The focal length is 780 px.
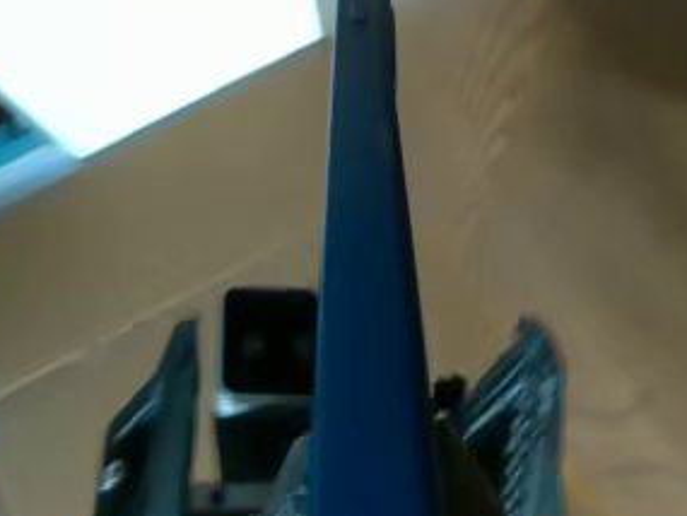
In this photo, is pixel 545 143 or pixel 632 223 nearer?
pixel 632 223

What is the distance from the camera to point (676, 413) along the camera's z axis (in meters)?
0.462

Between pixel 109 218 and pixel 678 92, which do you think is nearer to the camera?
pixel 678 92

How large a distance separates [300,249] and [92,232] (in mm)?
249

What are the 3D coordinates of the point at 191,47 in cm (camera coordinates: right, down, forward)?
(-17.1, -23.9, 87.4)

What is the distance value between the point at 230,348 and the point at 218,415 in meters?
0.023

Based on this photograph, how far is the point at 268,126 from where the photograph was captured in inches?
37.55

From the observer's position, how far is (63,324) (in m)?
0.924

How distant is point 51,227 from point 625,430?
2.246ft

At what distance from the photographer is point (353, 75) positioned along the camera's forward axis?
0.127m

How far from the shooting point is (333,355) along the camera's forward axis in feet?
0.275

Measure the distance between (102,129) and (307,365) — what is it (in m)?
0.756

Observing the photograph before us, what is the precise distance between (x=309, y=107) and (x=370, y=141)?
86.3 centimetres

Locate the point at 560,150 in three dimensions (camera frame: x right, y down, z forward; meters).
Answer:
(0.118, -0.059, 0.421)

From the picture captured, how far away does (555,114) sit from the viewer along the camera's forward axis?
1.310 feet

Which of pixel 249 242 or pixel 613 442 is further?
pixel 249 242

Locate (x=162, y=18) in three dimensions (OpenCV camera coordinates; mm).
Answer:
(-186, -248, 796)

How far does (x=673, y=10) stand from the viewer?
259mm

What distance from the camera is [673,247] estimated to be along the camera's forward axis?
0.351 m

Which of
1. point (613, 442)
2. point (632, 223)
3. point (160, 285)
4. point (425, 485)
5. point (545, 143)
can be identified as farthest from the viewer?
point (160, 285)

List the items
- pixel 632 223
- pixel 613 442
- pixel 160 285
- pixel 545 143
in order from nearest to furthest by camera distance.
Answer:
1. pixel 632 223
2. pixel 545 143
3. pixel 613 442
4. pixel 160 285

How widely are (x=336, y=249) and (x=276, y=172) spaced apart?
858mm

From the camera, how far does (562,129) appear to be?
1.319ft
